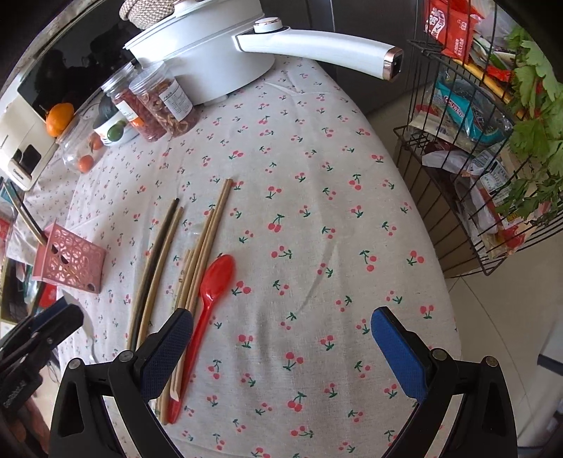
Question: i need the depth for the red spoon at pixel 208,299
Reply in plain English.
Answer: 17.8 cm from the camera.

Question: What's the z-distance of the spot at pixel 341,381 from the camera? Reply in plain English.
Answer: About 13.7 cm from the camera.

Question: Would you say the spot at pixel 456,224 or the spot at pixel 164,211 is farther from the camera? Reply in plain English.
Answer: The spot at pixel 456,224 is further.

